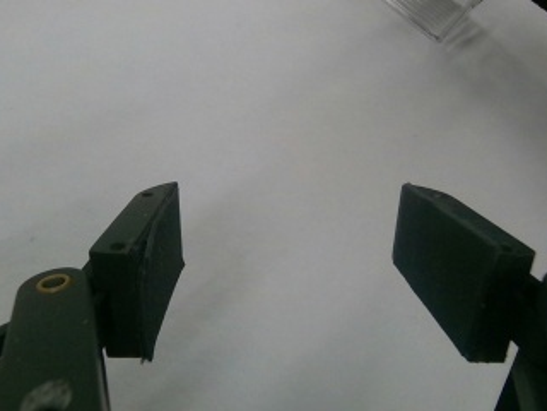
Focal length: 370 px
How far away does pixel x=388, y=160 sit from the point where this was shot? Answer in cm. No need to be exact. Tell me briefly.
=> Pixel x=388, y=160 is at a depth of 24 cm.
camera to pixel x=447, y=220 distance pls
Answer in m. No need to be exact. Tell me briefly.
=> From where the picture was taken, pixel x=447, y=220 is about 0.09 m away.
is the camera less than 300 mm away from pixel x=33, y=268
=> yes
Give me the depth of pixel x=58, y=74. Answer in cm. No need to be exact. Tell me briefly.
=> The distance from the camera to pixel x=58, y=74 is 18 cm.
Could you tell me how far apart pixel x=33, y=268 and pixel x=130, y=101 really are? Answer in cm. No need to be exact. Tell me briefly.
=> The straight-line distance between pixel x=33, y=268 and pixel x=130, y=101 is 9 cm.
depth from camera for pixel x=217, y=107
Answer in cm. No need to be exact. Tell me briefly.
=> Pixel x=217, y=107 appears at a camera distance of 21 cm.
